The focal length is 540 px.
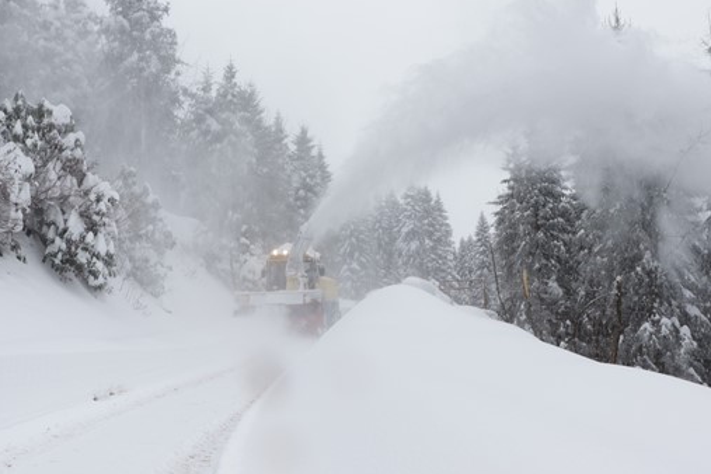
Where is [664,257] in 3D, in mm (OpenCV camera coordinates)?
(7557, 497, 13140)

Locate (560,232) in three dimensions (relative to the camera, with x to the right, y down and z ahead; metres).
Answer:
(8.78, -0.21, 23.09)

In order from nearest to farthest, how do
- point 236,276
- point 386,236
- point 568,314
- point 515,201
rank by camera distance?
point 568,314 < point 515,201 < point 236,276 < point 386,236

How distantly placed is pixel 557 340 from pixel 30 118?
735 inches

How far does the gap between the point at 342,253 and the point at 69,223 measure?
116ft

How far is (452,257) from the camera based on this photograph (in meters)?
58.5

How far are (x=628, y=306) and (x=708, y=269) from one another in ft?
6.58

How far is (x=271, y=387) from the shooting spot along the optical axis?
820cm

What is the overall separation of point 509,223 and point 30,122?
18.5 metres

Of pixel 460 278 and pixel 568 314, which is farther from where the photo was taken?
pixel 460 278

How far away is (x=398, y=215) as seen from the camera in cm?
6103

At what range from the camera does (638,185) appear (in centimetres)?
1232

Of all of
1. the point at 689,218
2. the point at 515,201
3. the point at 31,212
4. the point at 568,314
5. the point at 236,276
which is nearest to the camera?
the point at 689,218

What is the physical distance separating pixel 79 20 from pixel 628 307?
3708 cm

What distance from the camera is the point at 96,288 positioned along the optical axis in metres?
16.1

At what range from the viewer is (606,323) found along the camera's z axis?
15.1 m

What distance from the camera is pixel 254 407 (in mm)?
7158

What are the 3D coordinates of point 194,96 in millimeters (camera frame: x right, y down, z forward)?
(-11086, -9710, 37471)

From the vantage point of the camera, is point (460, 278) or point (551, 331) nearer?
point (551, 331)

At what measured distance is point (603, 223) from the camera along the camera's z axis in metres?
13.6

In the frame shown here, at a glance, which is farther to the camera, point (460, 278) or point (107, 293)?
point (460, 278)

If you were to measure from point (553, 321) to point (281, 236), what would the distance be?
22.5 metres

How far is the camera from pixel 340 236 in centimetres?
4895
